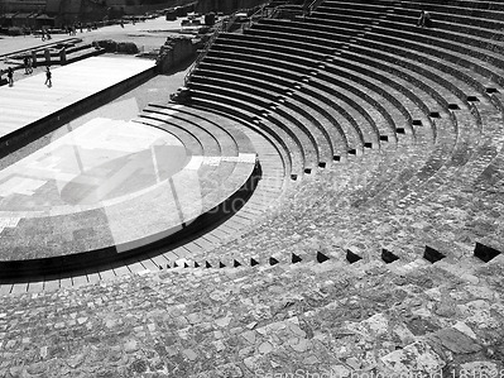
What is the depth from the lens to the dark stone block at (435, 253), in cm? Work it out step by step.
Edges: (424, 247), (444, 257)
Real span across the line of sight: about 28.4 cm
Apparent span = sqrt((444 - 424)^2 + (257 - 247)^2) = 22 px
Focal length: about 480 px
Depth = focal length * real span / apparent span = 480 * 28.4 / 22 = 619.6 cm
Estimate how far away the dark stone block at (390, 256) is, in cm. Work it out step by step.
Edges: (382, 249), (397, 259)
Real span across the line of sight: about 25.6 cm
Apparent span = sqrt((397 - 382)^2 + (259 - 249)^2) = 18 px
Depth = focal length * real span / apparent span = 480 * 25.6 / 18 = 682.7 cm
